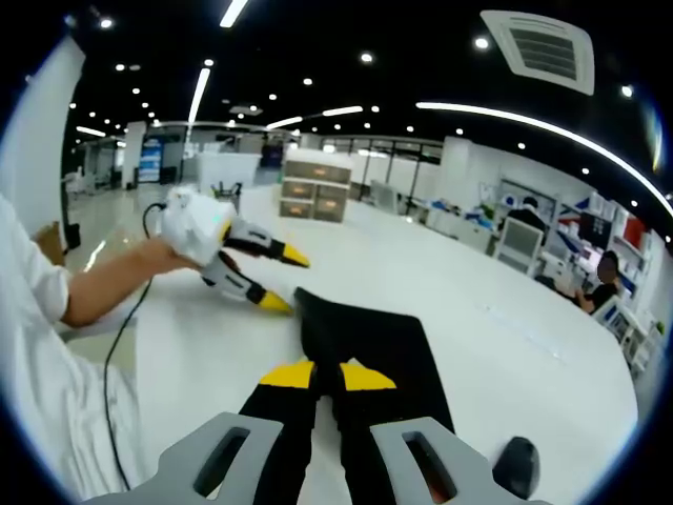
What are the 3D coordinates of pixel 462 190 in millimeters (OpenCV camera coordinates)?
(2999, -1597, 4295)

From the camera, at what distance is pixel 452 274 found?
1.780ft

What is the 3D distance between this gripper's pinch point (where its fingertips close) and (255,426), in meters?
0.084

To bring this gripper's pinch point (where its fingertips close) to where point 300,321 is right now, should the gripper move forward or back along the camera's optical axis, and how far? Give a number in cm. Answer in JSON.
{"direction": "forward", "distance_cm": 16.0}

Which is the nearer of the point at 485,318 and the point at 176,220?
the point at 176,220

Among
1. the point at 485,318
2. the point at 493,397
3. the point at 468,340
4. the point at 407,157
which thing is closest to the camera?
the point at 493,397

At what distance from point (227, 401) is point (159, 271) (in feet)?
0.634

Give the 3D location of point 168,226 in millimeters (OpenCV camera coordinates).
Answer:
(-158, -33, 173)

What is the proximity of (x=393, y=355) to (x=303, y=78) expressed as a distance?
4.782 metres

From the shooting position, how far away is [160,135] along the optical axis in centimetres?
443.7

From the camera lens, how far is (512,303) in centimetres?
42.7

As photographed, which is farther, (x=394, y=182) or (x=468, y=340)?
(x=394, y=182)

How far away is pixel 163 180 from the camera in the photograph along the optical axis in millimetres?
5141

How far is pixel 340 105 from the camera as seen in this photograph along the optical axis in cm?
439.9

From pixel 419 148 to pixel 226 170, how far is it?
17.891 feet

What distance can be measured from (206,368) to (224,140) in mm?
7256

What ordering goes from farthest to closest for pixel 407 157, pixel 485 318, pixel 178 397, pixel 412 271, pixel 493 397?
pixel 407 157 > pixel 412 271 > pixel 485 318 > pixel 493 397 > pixel 178 397

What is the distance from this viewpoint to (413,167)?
17.266ft

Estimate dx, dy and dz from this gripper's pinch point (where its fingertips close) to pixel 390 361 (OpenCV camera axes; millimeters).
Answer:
(60, 66, 114)

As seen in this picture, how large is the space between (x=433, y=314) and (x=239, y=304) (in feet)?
1.034

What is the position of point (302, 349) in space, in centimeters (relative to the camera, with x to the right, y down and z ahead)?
(-3.3, 10.2, 24.0)

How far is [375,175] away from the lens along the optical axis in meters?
5.956

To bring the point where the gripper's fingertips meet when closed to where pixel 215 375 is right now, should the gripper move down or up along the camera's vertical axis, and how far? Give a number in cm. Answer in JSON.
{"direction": "down", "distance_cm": 6.0}

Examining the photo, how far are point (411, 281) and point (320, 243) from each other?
0.248 m

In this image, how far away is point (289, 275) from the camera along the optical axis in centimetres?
39.8

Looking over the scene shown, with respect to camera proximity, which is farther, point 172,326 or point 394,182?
point 394,182

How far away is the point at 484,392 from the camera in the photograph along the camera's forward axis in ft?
0.630
